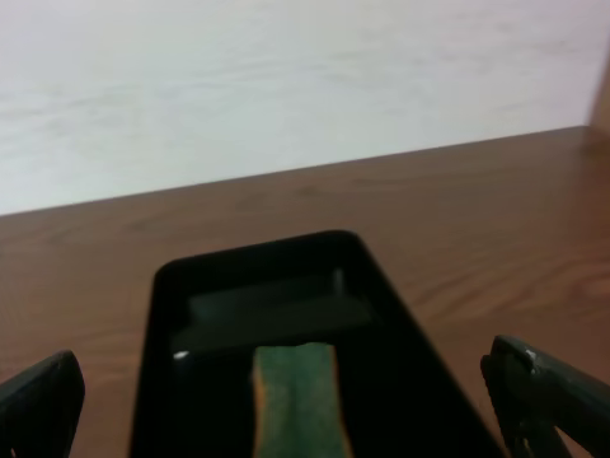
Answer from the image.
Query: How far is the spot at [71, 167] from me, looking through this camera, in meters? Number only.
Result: 0.556
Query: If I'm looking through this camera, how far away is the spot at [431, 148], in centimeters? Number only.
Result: 65.7
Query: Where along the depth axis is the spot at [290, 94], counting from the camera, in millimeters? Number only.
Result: 569
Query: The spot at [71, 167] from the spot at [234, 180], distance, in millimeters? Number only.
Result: 231
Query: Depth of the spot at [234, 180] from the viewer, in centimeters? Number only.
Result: 61.1
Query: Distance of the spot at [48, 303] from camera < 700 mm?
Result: yes
